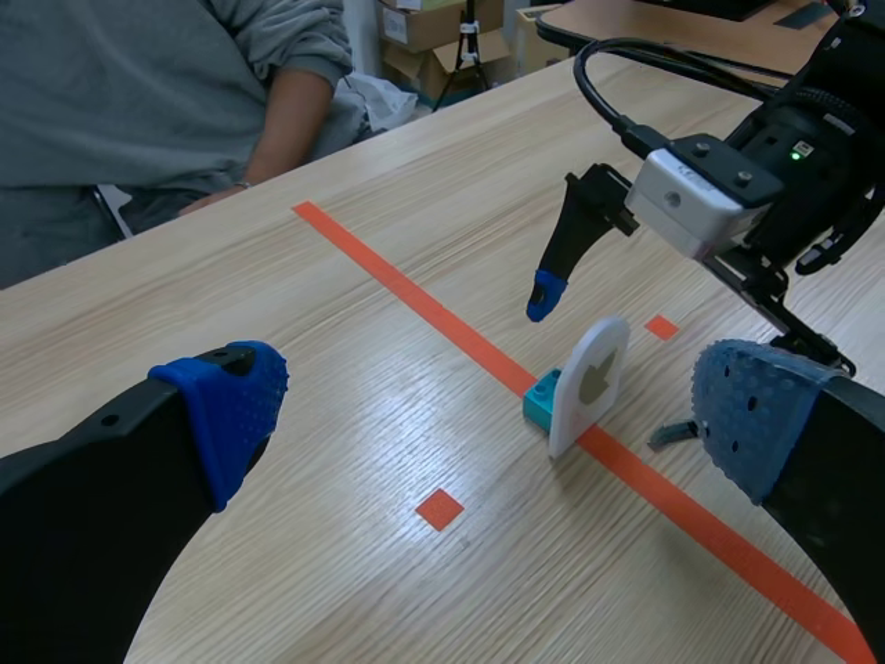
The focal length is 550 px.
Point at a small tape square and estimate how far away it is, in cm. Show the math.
Location: (440, 508)
Opposite edges: (428, 498), (452, 522)
Span in the image = √((452 − 428)² + (522 − 498)²) = 34 px
True span ≈ 1.9 cm
Distance = focal length × true span / span in the image = 550 × 1.9 / 34 = 30.7 cm
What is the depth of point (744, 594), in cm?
27.4
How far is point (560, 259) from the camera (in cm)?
30.9
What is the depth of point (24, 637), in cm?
6.4
